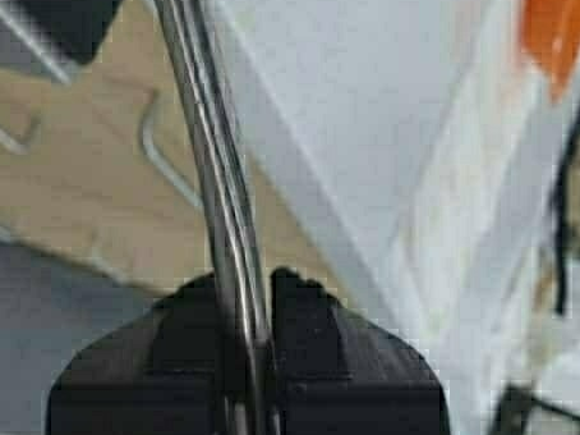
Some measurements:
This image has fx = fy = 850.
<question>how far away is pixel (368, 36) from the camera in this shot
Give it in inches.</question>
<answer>18.4 in</answer>
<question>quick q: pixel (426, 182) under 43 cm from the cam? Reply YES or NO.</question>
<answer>NO</answer>
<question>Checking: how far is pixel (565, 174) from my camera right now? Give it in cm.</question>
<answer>133.7 cm</answer>
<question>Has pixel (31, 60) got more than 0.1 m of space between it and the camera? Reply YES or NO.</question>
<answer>YES</answer>
